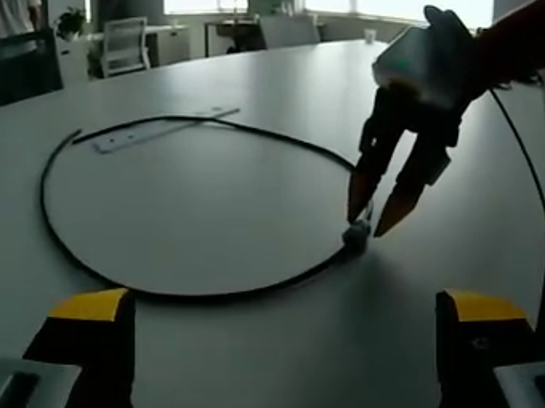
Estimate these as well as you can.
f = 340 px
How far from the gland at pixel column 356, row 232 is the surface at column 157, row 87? About 74.7 centimeters.
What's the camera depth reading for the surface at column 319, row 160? About 46.6 centimeters.
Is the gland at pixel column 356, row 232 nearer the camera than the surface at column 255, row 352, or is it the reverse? The surface at column 255, row 352.
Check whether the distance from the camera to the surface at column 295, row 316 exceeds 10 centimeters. Yes.
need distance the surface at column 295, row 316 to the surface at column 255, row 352 About 4.4 centimeters.
